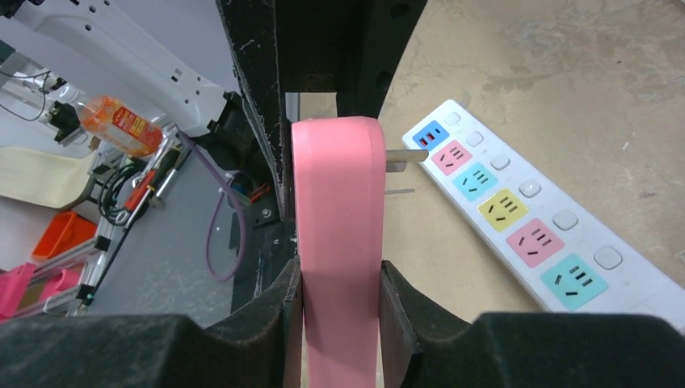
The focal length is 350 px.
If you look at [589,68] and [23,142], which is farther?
[23,142]

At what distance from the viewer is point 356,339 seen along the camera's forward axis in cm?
13.3

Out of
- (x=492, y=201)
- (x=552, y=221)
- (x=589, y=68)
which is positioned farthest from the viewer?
(x=589, y=68)

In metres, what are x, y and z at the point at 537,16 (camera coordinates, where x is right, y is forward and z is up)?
(0.242, 0.445, 0.234)

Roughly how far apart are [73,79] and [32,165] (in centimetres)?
208.7

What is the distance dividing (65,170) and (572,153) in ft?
9.906

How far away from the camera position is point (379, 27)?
0.145 metres

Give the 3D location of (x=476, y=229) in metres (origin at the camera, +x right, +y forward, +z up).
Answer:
(0.123, 0.339, -0.030)

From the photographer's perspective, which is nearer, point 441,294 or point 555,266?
point 555,266

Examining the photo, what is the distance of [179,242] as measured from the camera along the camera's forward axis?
0.623 meters

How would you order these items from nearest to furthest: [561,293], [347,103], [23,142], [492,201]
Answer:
1. [347,103]
2. [561,293]
3. [492,201]
4. [23,142]

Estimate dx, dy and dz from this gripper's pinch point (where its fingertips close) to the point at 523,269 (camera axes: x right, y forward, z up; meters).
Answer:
(0.148, 0.144, -0.033)

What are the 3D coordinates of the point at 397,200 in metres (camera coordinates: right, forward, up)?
(0.060, 0.429, -0.002)

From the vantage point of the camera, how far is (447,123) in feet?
1.321

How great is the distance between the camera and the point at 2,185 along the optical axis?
6.901 ft

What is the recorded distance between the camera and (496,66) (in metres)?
0.443

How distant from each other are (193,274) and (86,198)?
6.985ft

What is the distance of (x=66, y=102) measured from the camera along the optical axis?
1432mm

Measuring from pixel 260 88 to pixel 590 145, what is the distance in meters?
0.333

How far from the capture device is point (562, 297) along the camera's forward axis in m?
0.269

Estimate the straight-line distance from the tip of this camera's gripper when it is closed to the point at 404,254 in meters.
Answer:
0.254

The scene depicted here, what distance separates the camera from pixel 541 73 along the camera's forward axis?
40.4 cm

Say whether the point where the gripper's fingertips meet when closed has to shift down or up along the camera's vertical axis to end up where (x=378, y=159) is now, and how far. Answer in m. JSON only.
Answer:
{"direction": "up", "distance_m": 0.039}

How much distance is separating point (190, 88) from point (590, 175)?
1.451 feet

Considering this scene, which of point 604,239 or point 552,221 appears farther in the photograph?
point 552,221

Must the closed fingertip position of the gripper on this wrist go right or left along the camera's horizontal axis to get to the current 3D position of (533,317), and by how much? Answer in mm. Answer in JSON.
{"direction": "right", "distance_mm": 20}

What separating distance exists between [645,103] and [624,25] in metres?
0.111
